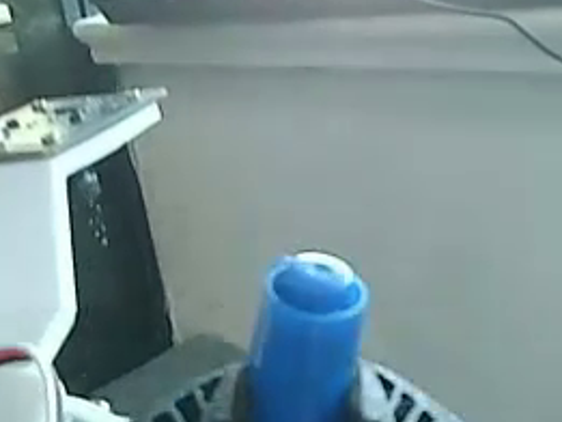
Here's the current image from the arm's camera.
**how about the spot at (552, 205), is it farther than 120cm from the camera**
No

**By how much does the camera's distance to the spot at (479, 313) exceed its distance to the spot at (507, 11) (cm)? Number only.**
13.2

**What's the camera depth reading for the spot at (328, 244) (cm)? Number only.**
60.0

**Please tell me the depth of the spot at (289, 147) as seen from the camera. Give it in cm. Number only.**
58.3

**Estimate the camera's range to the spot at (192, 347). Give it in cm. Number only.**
75.2

